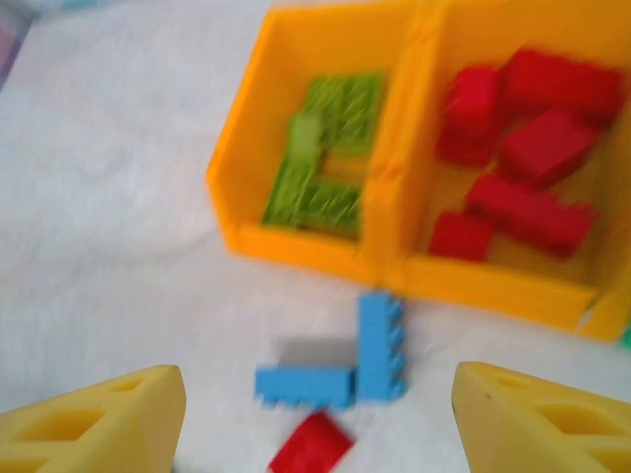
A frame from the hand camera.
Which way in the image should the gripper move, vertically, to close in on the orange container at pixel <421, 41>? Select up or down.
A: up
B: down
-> A
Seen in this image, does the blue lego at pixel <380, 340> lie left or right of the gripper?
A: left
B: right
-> B
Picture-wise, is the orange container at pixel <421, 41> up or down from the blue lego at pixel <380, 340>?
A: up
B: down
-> A
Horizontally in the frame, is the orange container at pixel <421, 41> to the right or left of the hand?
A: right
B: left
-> A
